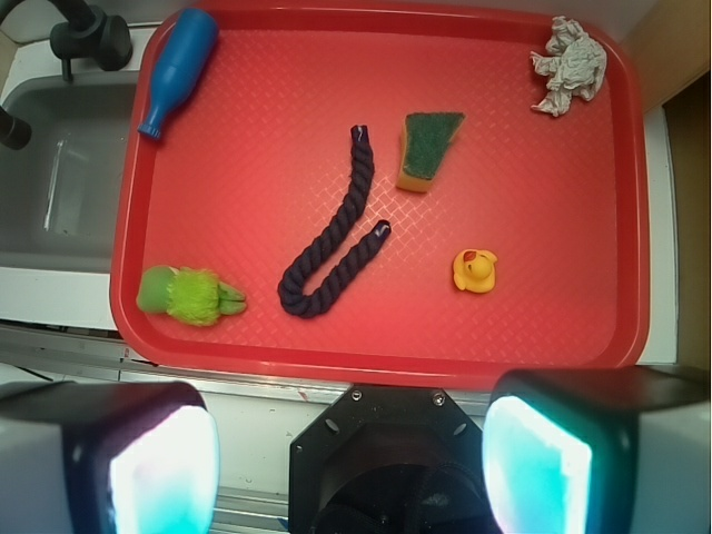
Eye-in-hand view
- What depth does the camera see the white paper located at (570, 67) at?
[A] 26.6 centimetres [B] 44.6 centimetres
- A
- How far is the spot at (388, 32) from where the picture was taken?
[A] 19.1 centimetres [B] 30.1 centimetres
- B
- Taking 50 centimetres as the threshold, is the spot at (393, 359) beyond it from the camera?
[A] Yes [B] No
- B
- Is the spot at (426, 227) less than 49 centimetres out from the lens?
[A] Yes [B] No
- A
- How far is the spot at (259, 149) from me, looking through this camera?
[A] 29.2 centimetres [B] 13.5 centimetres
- A
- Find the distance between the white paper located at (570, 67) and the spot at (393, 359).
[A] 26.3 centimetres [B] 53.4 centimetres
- A
